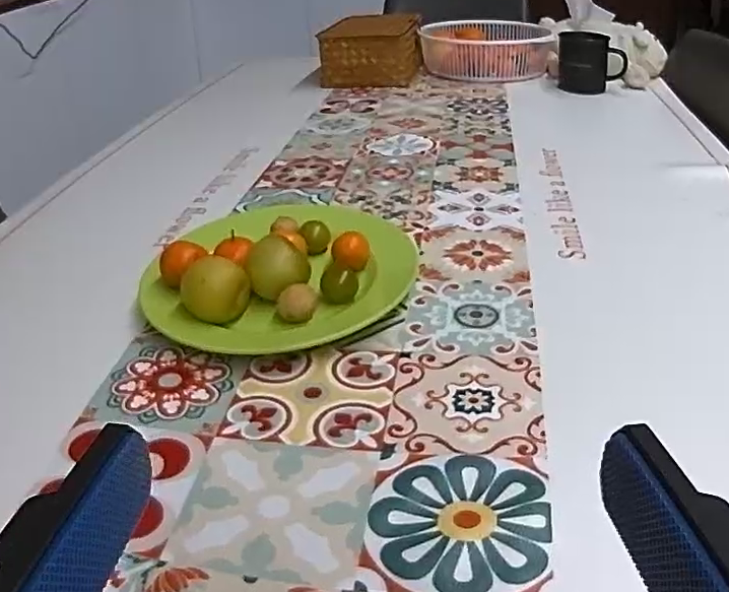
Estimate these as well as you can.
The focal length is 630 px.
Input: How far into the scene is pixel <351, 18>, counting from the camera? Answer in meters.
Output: Close to 1.171 meters.
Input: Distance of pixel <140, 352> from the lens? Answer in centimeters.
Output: Around 43.8 centimeters.
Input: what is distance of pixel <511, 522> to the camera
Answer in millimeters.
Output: Approximately 298 millimeters.
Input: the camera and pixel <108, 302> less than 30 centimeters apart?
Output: no
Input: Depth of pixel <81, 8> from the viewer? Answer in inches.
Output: 55.9 inches from the camera.
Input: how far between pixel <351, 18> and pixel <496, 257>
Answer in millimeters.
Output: I'd say 845 millimeters.
